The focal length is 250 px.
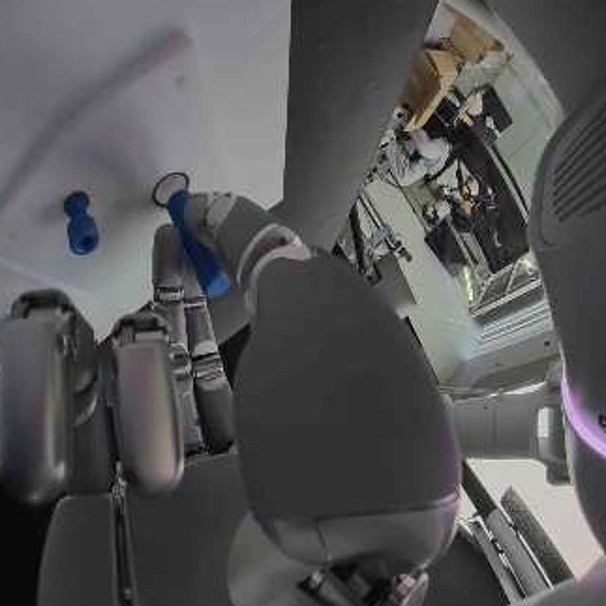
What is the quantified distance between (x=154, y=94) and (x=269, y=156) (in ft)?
0.341

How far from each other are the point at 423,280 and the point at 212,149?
3.680m

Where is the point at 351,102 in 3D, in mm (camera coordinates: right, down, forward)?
(46, -135, 189)

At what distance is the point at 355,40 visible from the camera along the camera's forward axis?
13.3 centimetres

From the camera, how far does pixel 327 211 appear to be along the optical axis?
1.223ft

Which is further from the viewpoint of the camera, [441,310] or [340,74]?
[441,310]

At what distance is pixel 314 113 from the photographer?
0.173 meters

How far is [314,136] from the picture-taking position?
0.649ft

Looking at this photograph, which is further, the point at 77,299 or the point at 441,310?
the point at 441,310

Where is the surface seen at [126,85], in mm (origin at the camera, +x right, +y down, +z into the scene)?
(-59, -64, 62)

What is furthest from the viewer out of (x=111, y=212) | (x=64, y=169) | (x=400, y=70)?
(x=400, y=70)

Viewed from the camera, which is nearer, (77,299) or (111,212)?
(111,212)

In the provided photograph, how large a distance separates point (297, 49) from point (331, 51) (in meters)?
0.029

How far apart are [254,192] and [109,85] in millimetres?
135

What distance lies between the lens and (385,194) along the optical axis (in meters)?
3.214

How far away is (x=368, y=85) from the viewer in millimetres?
182

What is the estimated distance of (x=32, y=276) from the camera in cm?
8.1

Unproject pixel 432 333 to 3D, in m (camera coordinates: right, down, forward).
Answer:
(1.871, 0.336, 3.426)

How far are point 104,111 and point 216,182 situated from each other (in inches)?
3.35

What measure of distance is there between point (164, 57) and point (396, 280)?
5.866 ft

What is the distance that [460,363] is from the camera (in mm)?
3416

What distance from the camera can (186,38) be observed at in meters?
0.068

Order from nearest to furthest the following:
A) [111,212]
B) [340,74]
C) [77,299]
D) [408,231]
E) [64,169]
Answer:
[64,169] → [111,212] → [77,299] → [340,74] → [408,231]
